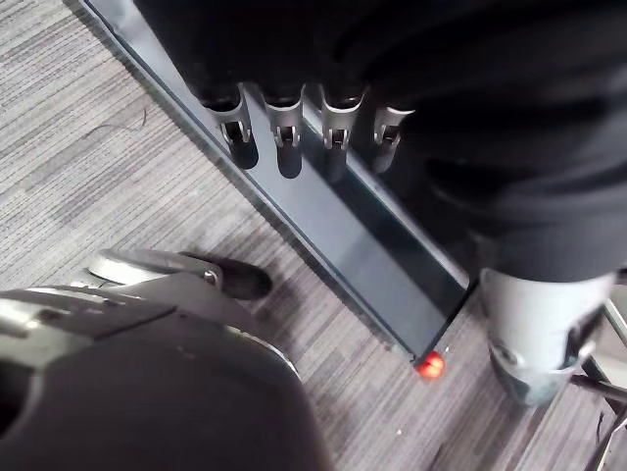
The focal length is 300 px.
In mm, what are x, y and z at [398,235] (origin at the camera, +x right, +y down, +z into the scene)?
(135, -14, 531)

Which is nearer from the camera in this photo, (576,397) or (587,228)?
(587,228)

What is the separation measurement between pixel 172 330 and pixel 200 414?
0.169 ft

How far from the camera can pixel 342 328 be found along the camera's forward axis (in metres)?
0.633

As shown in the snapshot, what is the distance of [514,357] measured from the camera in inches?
4.73

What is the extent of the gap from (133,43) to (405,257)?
52.4 cm

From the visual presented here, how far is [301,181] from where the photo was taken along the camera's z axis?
1.561 feet

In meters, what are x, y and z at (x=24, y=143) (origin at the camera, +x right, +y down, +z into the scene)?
(-0.479, -0.159, 0.469)

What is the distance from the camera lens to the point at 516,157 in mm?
60

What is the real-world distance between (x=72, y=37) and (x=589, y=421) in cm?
154.1

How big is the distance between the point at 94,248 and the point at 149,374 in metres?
0.498

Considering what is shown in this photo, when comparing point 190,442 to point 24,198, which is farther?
point 24,198

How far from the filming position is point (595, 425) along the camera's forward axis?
0.877 meters

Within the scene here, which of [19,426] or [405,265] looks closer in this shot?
[19,426]

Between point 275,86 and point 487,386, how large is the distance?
0.886 meters

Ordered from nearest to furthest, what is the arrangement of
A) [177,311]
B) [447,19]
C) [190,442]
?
[447,19], [190,442], [177,311]

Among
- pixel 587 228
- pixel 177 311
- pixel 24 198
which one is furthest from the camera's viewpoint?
pixel 24 198

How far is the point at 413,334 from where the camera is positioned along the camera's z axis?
20.86 inches

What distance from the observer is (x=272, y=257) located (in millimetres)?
590

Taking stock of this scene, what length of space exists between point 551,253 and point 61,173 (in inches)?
25.39

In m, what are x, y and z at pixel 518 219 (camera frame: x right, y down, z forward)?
(0.046, -0.006, 0.070)

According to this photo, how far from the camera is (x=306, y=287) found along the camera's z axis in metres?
0.611

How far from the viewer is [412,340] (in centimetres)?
52.8
